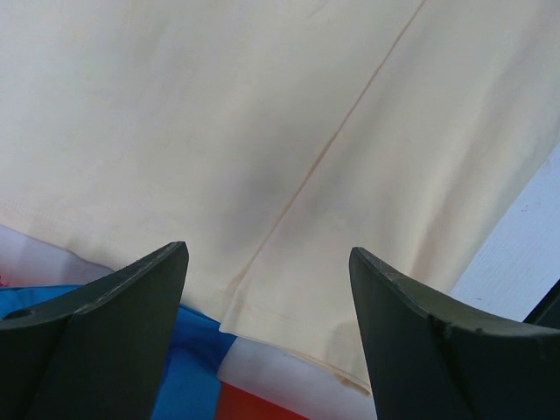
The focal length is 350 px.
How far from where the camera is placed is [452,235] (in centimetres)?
24.3

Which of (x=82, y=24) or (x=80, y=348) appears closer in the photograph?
(x=80, y=348)

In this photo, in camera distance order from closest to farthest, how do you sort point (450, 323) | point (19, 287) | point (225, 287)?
point (450, 323)
point (19, 287)
point (225, 287)

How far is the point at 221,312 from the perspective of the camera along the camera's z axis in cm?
26.1

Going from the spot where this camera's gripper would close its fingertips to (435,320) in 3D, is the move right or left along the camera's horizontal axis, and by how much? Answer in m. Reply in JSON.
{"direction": "right", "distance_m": 0.038}

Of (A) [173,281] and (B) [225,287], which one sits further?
(B) [225,287]

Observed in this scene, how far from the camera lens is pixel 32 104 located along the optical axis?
8.86 inches

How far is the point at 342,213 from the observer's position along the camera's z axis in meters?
0.243

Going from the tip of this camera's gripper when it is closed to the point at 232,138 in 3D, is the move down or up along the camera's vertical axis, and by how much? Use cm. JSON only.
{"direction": "up", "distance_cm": 6.8}

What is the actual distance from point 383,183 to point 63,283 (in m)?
0.247

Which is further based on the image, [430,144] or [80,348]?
[430,144]

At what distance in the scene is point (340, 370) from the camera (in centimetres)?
27.6

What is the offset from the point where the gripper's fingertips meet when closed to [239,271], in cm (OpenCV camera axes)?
(-2.4, 2.5, 10.5)

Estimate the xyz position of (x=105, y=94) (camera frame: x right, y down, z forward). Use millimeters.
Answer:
(-113, -78, 224)

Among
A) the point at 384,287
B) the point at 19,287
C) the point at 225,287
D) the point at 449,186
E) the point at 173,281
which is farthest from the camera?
the point at 225,287

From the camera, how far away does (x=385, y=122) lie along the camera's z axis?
227 mm

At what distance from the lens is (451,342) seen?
6.1cm

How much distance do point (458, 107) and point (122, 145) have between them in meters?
0.225

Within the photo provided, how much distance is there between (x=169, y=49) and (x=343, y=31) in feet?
0.362

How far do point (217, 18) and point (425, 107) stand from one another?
0.474ft

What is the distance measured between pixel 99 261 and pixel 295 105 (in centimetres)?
18.1

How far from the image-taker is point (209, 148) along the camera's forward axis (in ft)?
0.762

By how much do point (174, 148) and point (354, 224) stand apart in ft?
0.444

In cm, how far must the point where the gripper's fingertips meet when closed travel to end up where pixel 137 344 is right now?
6.4

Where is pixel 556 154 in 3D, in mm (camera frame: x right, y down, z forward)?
(190, -41, 231)

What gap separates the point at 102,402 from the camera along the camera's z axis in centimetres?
8.2

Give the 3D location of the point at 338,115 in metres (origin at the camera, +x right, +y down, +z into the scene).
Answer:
(0.039, -0.065, 0.226)
